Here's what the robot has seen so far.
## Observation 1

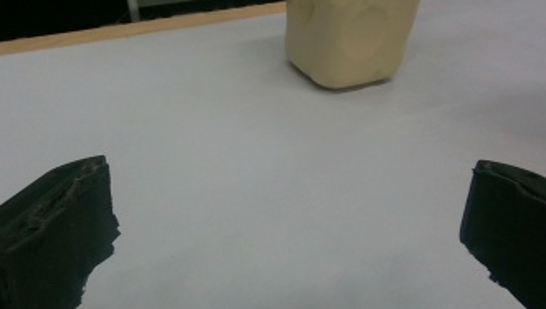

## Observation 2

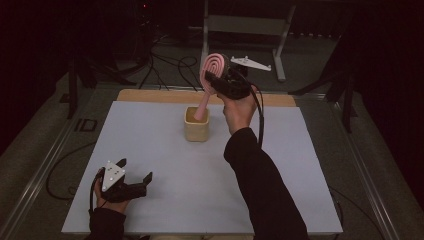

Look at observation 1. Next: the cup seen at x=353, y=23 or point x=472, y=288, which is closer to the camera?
Point x=472, y=288
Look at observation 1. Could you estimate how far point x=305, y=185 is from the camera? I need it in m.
0.212 m
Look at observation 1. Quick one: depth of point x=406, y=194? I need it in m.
0.211 m
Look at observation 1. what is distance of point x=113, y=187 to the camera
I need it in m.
0.202 m
